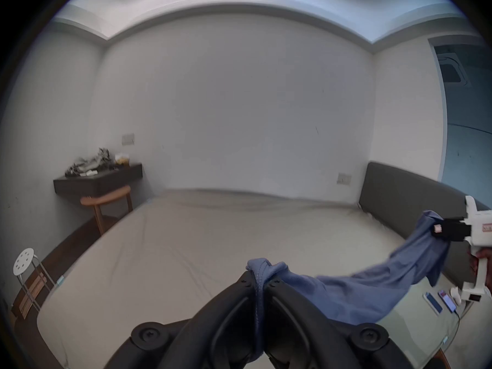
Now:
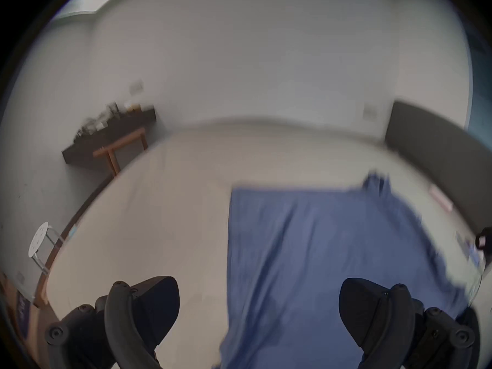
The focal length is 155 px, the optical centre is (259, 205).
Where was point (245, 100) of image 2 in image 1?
[225, 172]
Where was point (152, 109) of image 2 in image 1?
[139, 165]
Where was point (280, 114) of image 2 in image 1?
[257, 187]
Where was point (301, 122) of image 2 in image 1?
[277, 194]
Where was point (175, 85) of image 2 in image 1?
[163, 147]
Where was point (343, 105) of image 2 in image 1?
[317, 175]
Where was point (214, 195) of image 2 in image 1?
[183, 284]
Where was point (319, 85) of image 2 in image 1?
[295, 157]
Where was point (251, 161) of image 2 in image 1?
[220, 248]
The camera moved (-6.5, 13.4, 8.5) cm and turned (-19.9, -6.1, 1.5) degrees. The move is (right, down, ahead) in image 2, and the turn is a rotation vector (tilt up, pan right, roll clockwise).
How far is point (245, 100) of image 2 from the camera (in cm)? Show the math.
Same point in image 1: (225, 172)
Lens distortion: too large to triangulate
Depth by eye ~ 107.3 cm
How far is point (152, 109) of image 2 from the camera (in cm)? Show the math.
Same point in image 1: (139, 165)
Lens distortion: too large to triangulate
Depth by eye ~ 100.4 cm
